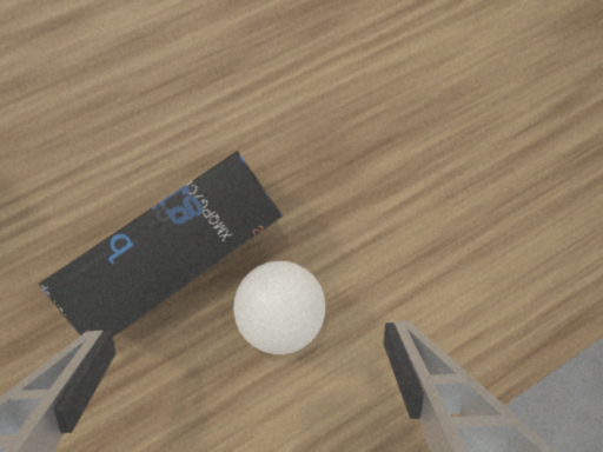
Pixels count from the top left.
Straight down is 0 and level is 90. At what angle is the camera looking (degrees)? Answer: 11°
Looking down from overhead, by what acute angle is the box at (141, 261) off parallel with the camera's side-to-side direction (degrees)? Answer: 35°
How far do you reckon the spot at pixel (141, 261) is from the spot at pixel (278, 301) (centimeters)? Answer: 6 cm
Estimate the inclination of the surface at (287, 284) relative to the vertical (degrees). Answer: 51°
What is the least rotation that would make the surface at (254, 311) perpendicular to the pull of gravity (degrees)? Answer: 39°
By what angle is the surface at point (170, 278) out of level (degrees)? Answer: 0°
